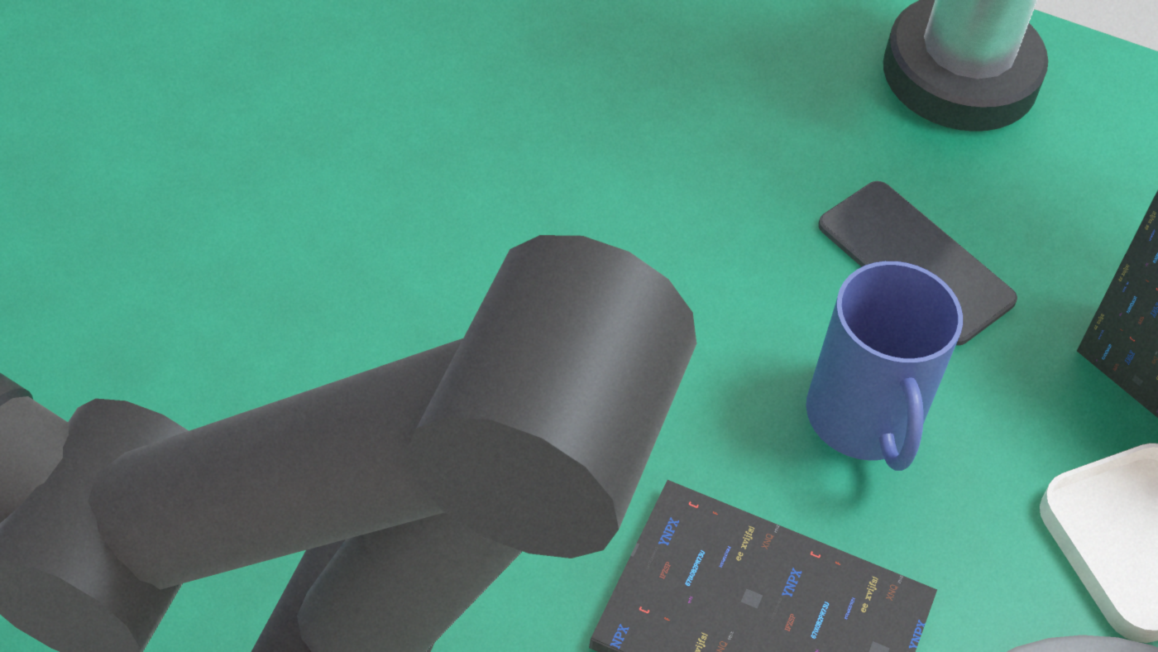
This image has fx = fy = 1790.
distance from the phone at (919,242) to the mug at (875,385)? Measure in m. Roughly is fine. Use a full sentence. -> From the phone at (919,242) to the mug at (875,385) it is 0.2 m.
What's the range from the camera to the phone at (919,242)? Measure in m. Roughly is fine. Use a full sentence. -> Seen from the camera, the phone at (919,242) lies at a depth of 1.3 m.
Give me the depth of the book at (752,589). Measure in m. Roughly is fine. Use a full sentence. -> The distance between the lens and the book at (752,589) is 1.1 m.
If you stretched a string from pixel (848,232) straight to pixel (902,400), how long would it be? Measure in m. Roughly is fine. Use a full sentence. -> A string stretched from pixel (848,232) to pixel (902,400) would measure 0.2 m.
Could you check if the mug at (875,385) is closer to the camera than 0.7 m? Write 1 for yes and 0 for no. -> 0
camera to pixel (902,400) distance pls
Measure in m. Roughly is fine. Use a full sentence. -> From where the picture was taken, pixel (902,400) is about 1.1 m away.
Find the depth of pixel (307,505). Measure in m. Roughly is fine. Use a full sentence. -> From the lens, pixel (307,505) is about 0.7 m away.
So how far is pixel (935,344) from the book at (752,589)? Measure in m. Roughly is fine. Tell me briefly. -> Straight-line distance, pixel (935,344) to the book at (752,589): 0.2 m.
